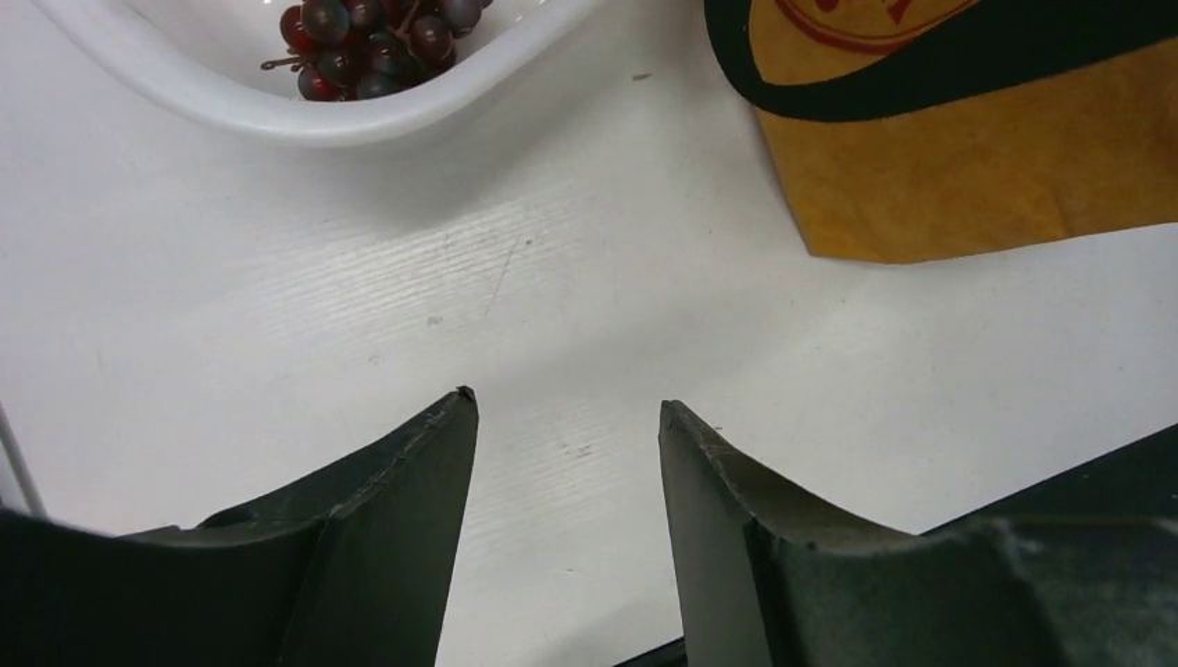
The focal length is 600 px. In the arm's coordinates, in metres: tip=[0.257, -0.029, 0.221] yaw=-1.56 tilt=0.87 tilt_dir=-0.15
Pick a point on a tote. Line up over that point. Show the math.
Tote: pixel (973, 152)
Where the gripper would land: (511, 359)
Gap right in the image ≈ 0.206 m
Gap up in the image ≈ 0.103 m
Image right, in the arm's axes = (cos(yaw), sin(yaw)) = (cos(-1.56), sin(-1.56)) = (0.011, -1.000)
Image up, in the arm's axes = (-sin(yaw), cos(yaw)) = (1.000, 0.011)
Move = gap right × image right + gap up × image up = 0.206 × (0.011, -1.000) + 0.103 × (1.000, 0.011) = (0.105, -0.205) m
Goal = tip + move = (0.257, -0.029) + (0.105, -0.205) = (0.362, -0.234) m
Length of the move = √(0.105² + (-0.205)²) = 0.230 m
Lined up already (within 0.02 m)? 0.230 ≥ 0.02, so no
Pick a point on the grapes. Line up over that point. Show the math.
Grapes: pixel (375, 42)
Where the gripper would land: (511, 359)
Gap right in the image ≈ -0.069 m
Gap up in the image ≈ 0.155 m
Image right, in the arm's axes = (cos(yaw), sin(yaw)) = (cos(-1.56), sin(-1.56)) = (0.011, -1.000)
Image up, in the arm's axes = (-sin(yaw), cos(yaw)) = (1.000, 0.011)
Move = gap right × image right + gap up × image up = -0.069 × (0.011, -1.000) + 0.155 × (1.000, 0.011) = (0.154, 0.071) m
Goal = tip + move = (0.257, -0.029) + (0.154, 0.071) = (0.411, 0.042) m
Length of the move = √(0.154² + 0.071²) = 0.170 m
Lined up already (within 0.02 m)? 0.170 ≥ 0.02, so no
